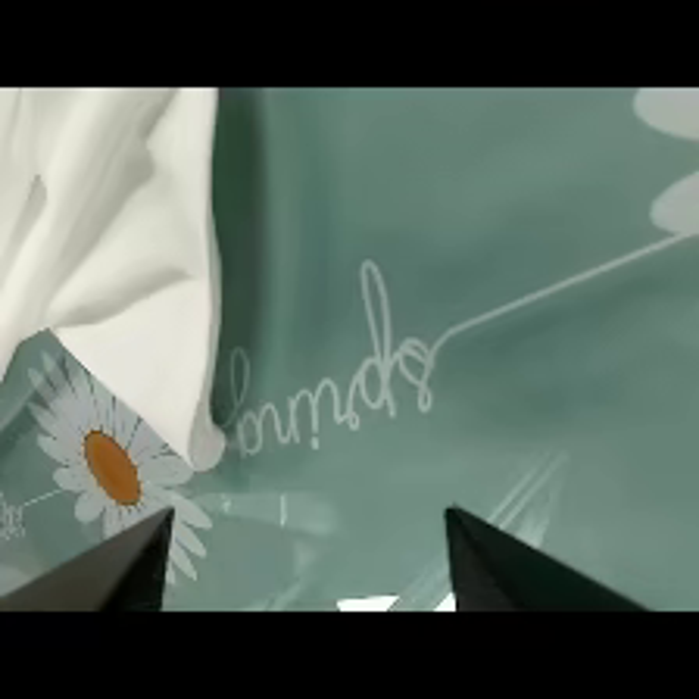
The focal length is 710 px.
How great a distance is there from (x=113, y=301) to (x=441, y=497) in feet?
0.434

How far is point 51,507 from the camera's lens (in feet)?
1.282

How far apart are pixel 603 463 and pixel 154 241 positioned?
14.8 cm

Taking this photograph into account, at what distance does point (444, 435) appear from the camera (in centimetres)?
20.2

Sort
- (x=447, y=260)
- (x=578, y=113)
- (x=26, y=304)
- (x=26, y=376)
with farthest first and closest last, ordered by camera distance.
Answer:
(x=26, y=376) > (x=26, y=304) > (x=447, y=260) > (x=578, y=113)

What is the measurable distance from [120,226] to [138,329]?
0.120ft

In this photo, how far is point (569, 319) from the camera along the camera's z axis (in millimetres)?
166

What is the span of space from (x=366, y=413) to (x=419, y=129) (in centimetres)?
8.5

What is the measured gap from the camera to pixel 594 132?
0.483ft

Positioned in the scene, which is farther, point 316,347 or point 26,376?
point 26,376

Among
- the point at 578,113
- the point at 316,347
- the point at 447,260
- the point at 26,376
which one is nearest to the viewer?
the point at 578,113

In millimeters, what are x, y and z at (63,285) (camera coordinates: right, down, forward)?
(-87, -38, 258)

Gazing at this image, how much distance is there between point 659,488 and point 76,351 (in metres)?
0.209

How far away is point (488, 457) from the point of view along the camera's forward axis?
0.196 m

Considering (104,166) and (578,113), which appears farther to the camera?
(104,166)

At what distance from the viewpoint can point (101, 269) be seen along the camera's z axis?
0.247 metres

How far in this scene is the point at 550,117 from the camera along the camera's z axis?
0.151 m

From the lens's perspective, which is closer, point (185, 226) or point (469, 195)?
point (469, 195)

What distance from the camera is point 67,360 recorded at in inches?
12.62

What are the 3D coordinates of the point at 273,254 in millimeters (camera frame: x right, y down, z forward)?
(-9, -41, 217)

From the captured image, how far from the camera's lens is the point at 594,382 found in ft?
0.550

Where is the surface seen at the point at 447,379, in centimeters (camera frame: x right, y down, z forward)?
(3.9, -0.3, 19.4)

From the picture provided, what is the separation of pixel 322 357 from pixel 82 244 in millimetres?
93
